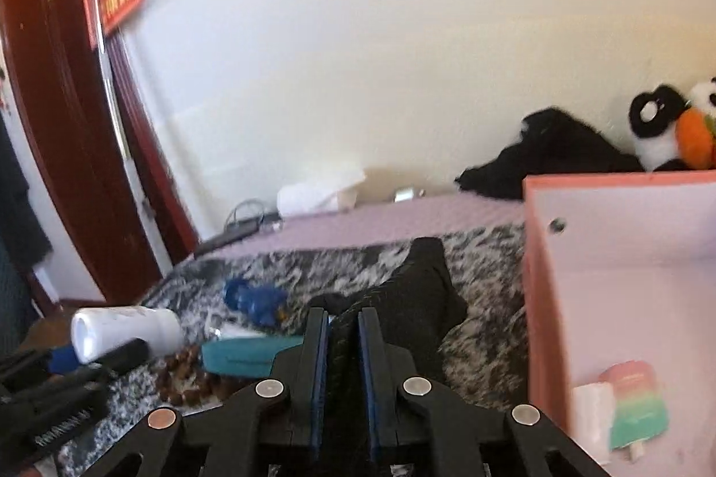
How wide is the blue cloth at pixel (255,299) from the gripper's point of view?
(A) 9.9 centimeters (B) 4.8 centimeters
B
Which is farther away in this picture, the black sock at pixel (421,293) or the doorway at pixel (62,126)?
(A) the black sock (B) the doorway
B
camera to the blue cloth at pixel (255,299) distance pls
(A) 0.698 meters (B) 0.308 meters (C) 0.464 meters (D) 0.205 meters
C
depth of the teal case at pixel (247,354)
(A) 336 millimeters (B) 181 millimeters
A
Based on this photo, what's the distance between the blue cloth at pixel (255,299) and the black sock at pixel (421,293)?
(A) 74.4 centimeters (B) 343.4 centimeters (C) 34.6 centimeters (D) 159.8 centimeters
C
